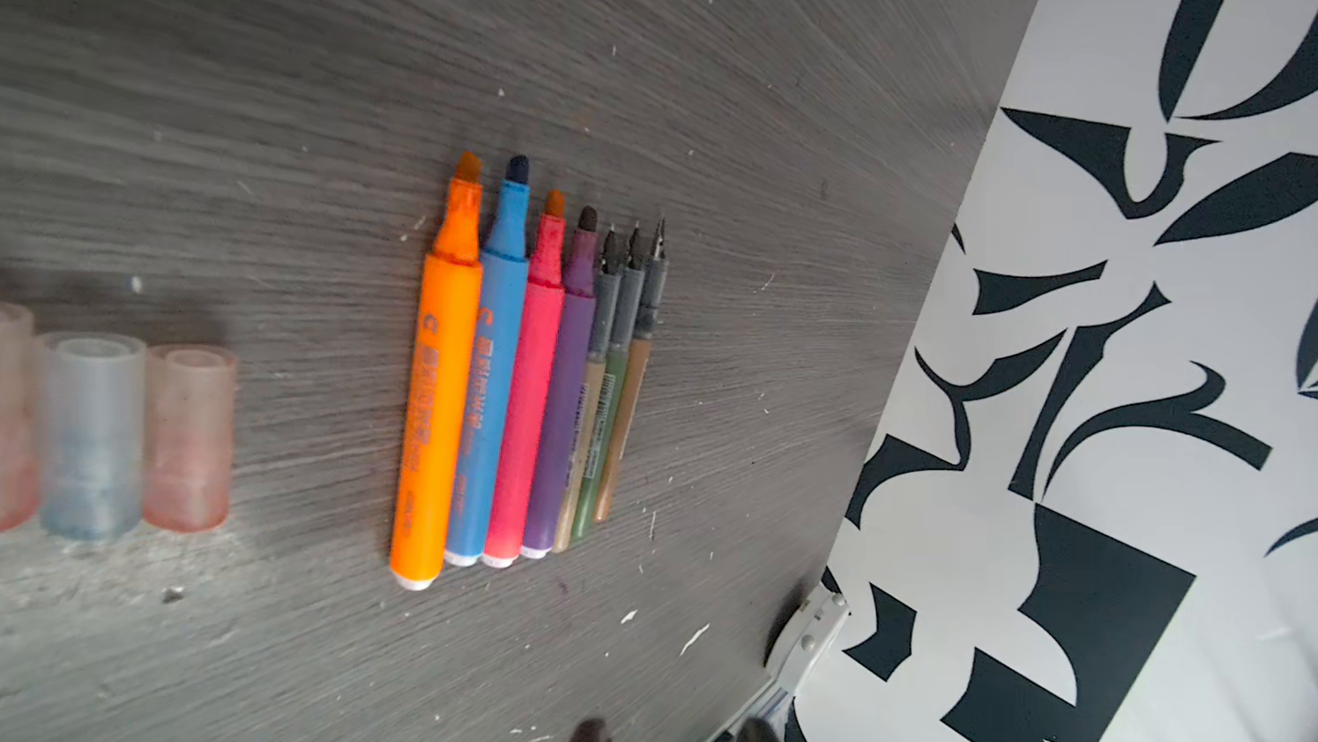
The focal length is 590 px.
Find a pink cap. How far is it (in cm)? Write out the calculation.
Location: (192, 371)
Endpoints: (187, 531), (193, 345)
Size in the image = √((193 - 187)² + (531 - 345)²) = 186 px
True size ≈ 3.8 cm
Distance = focal length · true size / size in the image = 590 · 3.8 / 186 = 12.1 cm
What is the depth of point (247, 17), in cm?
11.6
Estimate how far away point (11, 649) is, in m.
0.124
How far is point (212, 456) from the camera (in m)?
0.128
